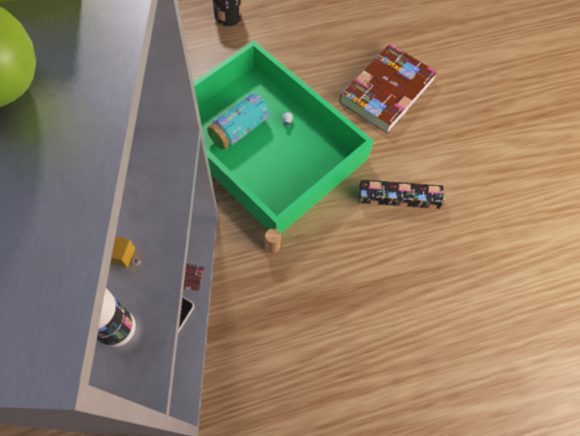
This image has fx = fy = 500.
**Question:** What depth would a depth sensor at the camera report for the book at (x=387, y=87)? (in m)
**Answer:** 1.24 m

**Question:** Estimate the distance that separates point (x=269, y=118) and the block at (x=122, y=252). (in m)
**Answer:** 0.65 m

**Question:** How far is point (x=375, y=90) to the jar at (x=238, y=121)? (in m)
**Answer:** 0.35 m

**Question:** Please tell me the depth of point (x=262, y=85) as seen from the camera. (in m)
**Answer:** 1.27 m

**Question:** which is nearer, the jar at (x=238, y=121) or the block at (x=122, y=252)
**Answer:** the block

